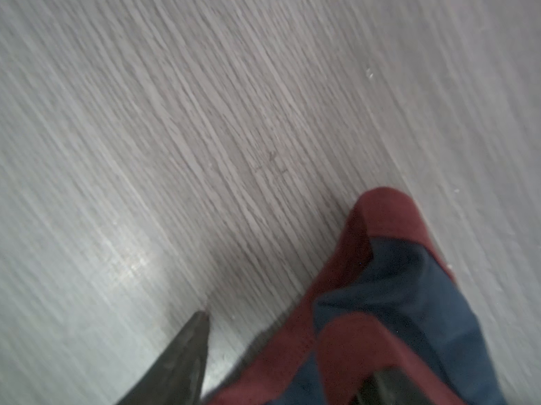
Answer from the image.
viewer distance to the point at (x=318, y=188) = 0.108 meters
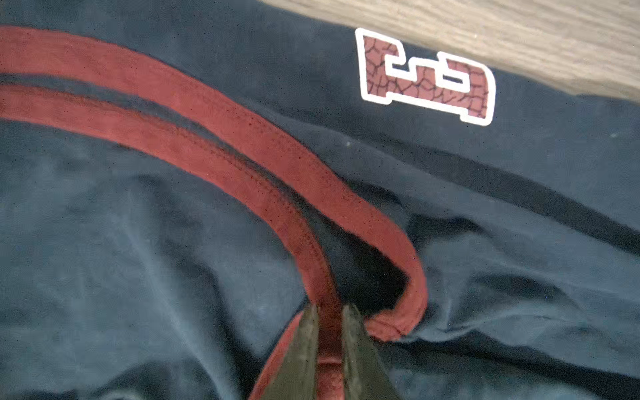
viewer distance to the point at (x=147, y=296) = 0.107 meters
